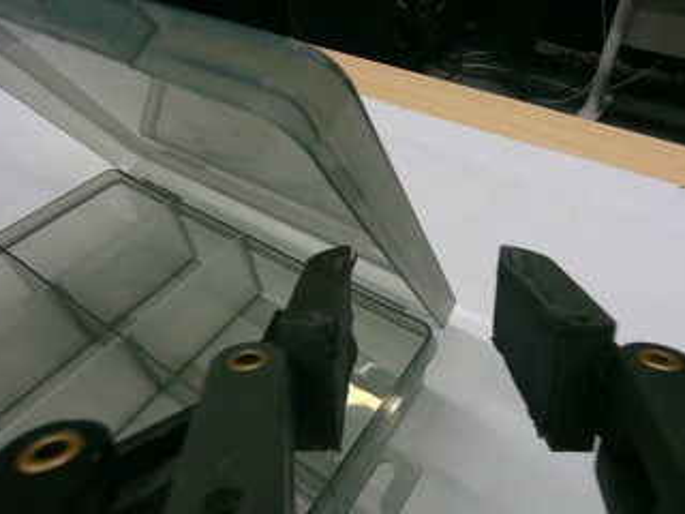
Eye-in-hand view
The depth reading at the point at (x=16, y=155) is 352 millimeters.
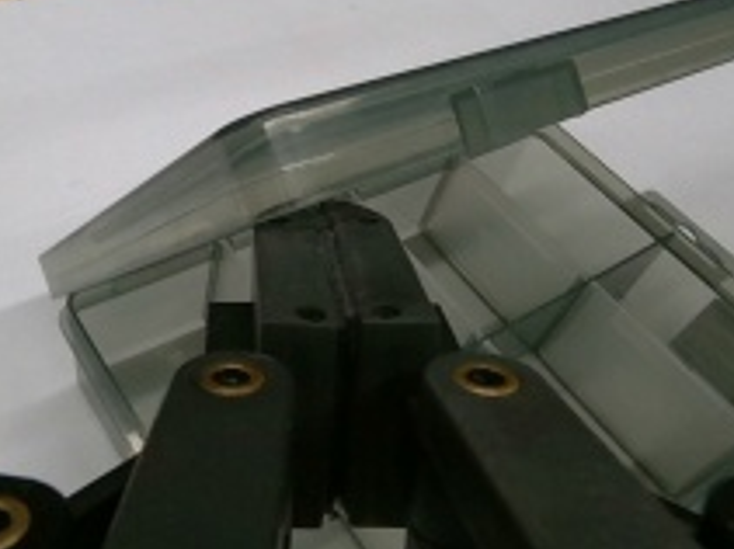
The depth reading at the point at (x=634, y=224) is 277 millimeters.
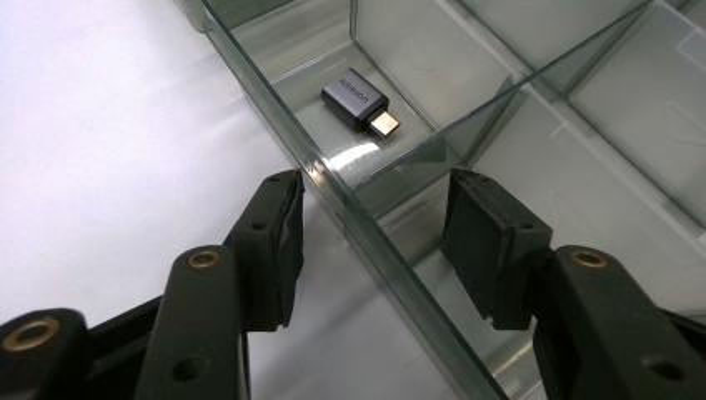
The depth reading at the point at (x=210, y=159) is 118 millimeters.
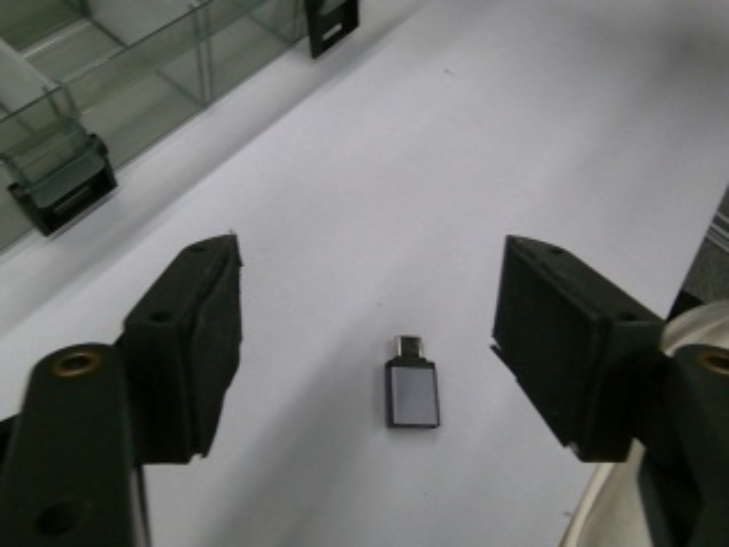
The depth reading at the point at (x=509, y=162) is 196 millimeters.
